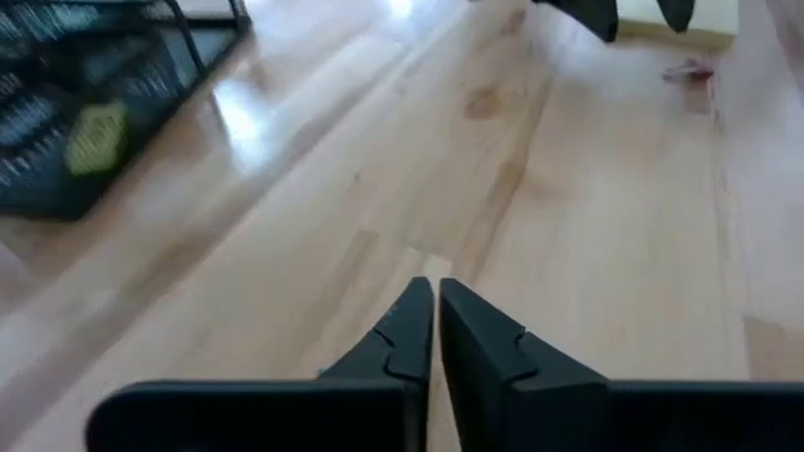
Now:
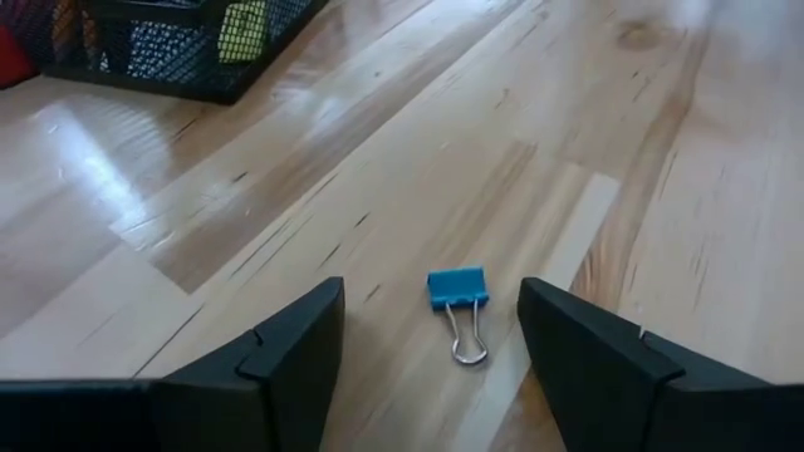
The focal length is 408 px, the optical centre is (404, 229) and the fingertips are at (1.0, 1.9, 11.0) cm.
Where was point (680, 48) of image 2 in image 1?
[519, 113]
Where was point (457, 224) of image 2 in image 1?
[299, 327]
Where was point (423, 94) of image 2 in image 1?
[277, 190]
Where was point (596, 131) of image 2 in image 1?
[438, 208]
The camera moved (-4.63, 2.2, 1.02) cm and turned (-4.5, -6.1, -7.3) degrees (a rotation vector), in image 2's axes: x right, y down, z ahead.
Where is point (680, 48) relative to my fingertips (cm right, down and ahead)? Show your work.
In image 1: (519, 113)
Lens distortion: small
With the camera's turn undone = (519, 113) rotated by (4.5, 6.1, 7.3) degrees = (588, 92)
Disparity in x = 588 − 680 = -92 px
Pixels from centre = 588 − 404 = 184 px
Depth = (focal length × move right − pixels from centre × move ahead) / disparity = (408 × (-4.63) − 184 × 1.02) / (-92) = (-1889.04 − 187.68) / (-92) = -2076.72 / (-92) = 22.6 cm
Right of the camera ≈ 15.5 cm
Down from the camera ≈ -10.2 cm
From the fingertips = (right, down, depth) − fingertips = (15.5, -10.2, 22.6) − (1.0, 1.9, 11.0) = (14.5, -12.1, 11.6) cm
Is that point where the fingertips would close? no
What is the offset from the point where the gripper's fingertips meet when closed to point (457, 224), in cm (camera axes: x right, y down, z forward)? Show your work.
In image 1: (299, 327)
Lens distortion: small
With the camera's turn undone = (299, 327) rotated by (4.5, 6.1, 7.3) degrees = (336, 281)
Disparity in x = 336 − 457 = -121 px
Pixels from centre = 336 − 404 = -68 px
Depth = (focal length × move right − pixels from centre × move ahead) / disparity = (408 × (-4.63) − (-68) × 1.02) / (-121) = (-1889.04 − (-69.36)) / (-121) = -1819.68 / (-121) = 15.0 cm
Right of the camera = (x − centre x) × depth / focal length = (457 − 404) × 15.0 / 408 = 1.9 cm
Down from the camera = (y − centre y) × depth / focal length = (224 − 229) × 15.0 / 408 = -0.2 cm
From the fingertips = (right, down, depth) − fingertips = (1.9, -0.2, 15.0) − (1.0, 1.9, 11.0) = (0.9, -2.1, 4.0) cm
Is that point where the fingertips would close? no
